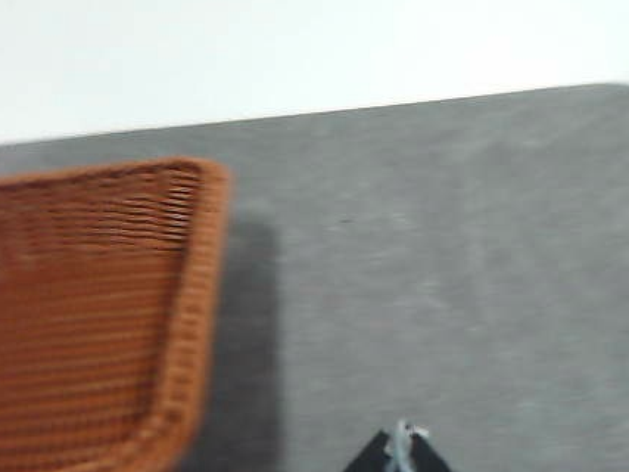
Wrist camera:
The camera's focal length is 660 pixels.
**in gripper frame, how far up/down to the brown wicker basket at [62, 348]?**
7.0 cm down

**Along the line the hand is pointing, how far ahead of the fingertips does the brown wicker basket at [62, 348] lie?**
about 20.6 cm

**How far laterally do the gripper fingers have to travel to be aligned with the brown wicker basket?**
17.9 cm left

